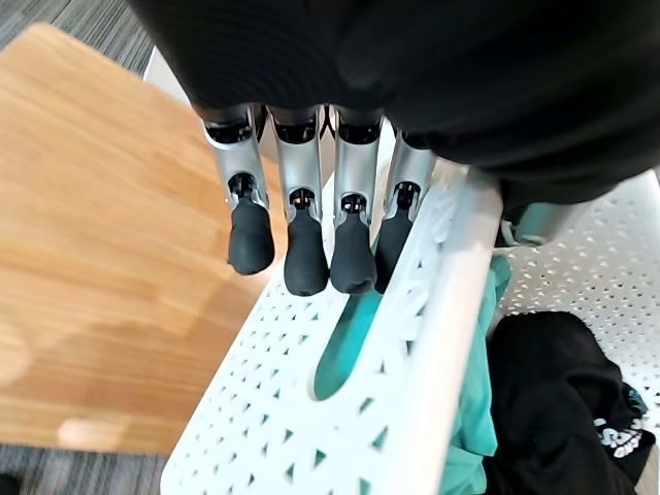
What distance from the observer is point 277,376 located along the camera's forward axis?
14.0 cm

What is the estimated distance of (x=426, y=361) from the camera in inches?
3.08

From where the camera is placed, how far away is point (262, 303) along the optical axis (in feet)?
0.638

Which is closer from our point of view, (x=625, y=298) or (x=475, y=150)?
(x=475, y=150)

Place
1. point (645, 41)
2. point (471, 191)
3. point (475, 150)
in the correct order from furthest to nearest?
point (471, 191), point (475, 150), point (645, 41)

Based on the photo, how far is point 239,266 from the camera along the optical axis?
10.9cm

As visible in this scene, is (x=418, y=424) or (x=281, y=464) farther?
(x=281, y=464)

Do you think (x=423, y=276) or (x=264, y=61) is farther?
(x=423, y=276)

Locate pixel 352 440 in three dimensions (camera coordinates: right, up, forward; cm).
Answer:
(0.4, -4.6, 8.5)

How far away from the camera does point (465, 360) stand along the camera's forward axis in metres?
0.081

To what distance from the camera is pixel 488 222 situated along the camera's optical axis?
0.090 meters

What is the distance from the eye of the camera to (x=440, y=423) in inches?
2.87

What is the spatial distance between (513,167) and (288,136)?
0.075 m

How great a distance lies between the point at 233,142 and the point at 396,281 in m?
0.070

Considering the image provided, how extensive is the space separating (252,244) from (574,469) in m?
0.264

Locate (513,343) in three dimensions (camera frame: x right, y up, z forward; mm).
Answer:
(159, -70, 292)

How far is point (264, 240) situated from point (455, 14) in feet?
0.279

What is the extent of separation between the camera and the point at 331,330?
0.443 feet

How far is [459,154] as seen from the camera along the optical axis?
6.7 centimetres

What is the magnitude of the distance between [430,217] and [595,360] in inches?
10.12

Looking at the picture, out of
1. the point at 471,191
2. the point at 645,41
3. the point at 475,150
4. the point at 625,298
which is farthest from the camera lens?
the point at 625,298

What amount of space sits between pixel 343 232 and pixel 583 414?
237mm

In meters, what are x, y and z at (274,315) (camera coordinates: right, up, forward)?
(-0.034, -0.027, 0.176)
